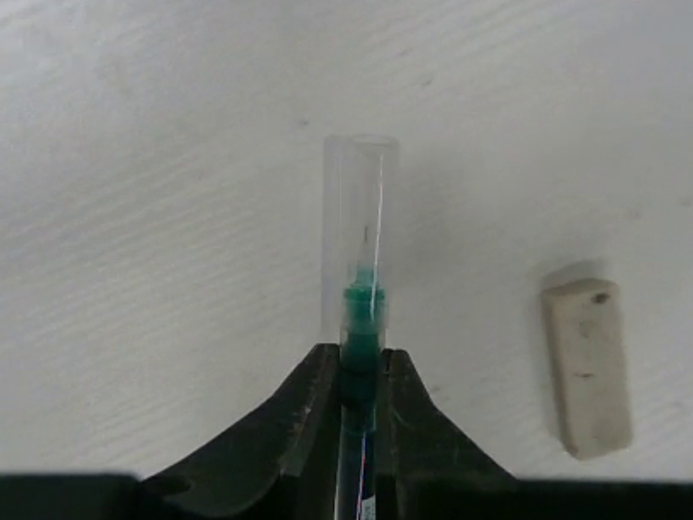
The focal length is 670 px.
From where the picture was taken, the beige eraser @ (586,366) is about 19.0 centimetres away.
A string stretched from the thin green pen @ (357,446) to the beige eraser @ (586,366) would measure 8.1 centimetres.
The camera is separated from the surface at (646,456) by 21.2 centimetres.
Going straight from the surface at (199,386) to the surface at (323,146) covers 7.5 centimetres.
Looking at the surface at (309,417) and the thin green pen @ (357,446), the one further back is the thin green pen @ (357,446).
